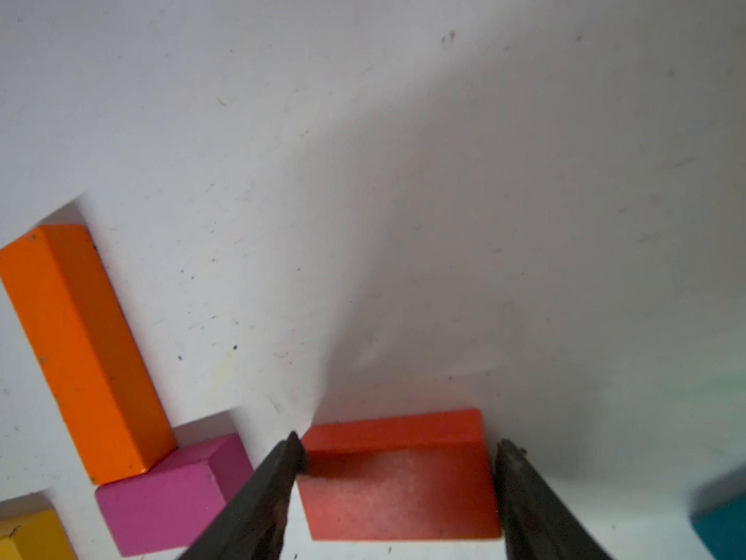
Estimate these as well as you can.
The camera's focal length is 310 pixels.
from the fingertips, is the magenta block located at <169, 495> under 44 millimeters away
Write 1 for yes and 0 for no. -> 0
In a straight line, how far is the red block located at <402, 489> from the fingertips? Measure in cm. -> Estimated at 0.8 centimeters.
